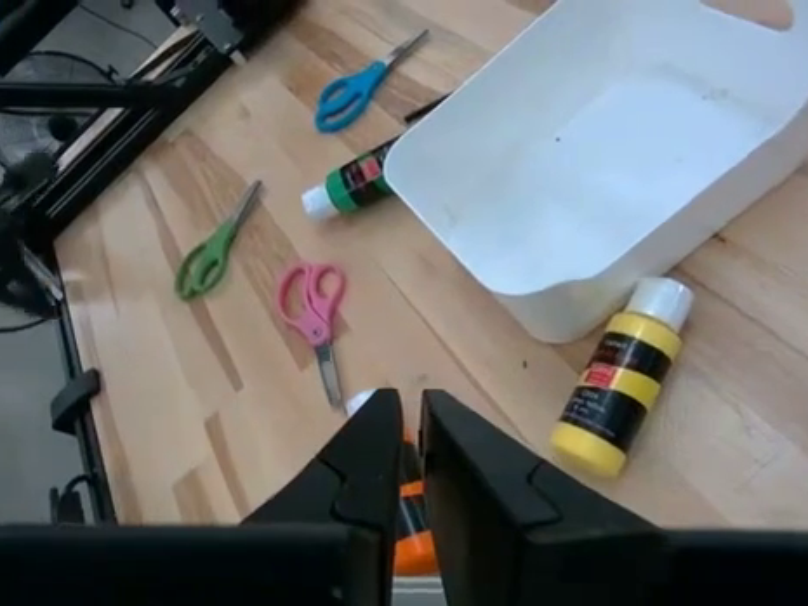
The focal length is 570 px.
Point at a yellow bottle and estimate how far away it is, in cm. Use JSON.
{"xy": [614, 396], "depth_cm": 26.0}
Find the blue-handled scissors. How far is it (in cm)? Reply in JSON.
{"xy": [348, 94], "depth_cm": 49.8}
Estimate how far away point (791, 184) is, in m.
0.29
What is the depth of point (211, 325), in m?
0.47
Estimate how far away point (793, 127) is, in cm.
25.5
